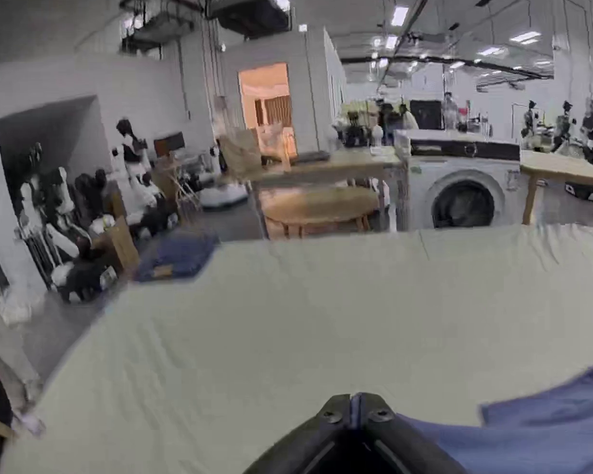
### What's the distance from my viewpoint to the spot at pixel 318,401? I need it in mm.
364 mm

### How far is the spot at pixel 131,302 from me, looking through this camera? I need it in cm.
73.9 cm

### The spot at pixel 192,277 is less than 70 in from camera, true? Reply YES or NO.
YES

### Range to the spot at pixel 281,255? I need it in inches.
33.6 in

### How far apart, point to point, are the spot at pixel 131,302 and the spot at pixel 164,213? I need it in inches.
112.7 in

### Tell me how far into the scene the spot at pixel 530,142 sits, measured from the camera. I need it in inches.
167.7 in

